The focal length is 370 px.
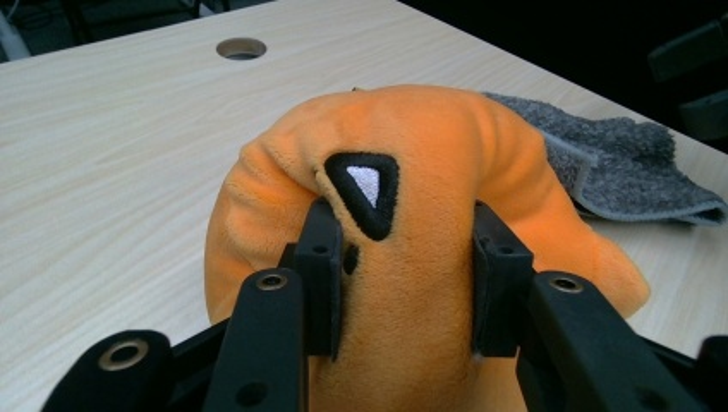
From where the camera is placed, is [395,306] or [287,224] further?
[287,224]

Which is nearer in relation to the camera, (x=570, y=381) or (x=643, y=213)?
(x=570, y=381)

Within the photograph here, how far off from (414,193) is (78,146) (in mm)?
275

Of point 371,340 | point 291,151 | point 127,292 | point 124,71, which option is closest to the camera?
point 371,340

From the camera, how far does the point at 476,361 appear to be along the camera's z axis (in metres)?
0.088

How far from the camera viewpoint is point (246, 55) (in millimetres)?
377

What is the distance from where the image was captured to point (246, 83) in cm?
33.6

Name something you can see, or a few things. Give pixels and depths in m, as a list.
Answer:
- plush (430, 163): 0.091 m

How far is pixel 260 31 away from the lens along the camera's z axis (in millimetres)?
405

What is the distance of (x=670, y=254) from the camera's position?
25.4cm

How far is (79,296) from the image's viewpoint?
0.189 m

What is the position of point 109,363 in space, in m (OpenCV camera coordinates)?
(-0.036, 0.023, 0.053)

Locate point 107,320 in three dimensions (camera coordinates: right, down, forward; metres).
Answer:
(-0.126, 0.057, 0.182)

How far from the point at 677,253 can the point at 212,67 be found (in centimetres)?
40.5

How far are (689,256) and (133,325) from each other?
0.348 m

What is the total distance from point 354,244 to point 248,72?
31.1cm

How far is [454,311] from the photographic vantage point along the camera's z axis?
0.085 m

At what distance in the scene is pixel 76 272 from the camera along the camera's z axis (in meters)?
0.197
